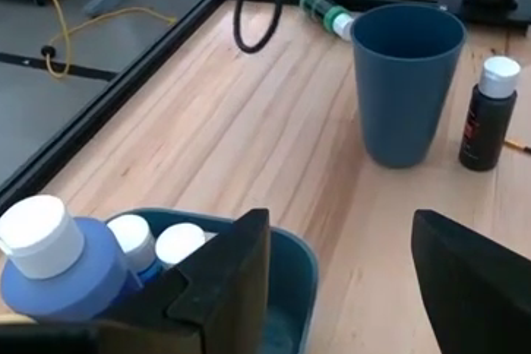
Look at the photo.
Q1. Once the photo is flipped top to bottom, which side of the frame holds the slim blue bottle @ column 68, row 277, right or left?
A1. left

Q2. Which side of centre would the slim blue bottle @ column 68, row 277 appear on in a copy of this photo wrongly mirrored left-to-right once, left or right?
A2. right

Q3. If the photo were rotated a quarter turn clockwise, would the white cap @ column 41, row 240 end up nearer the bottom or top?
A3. top

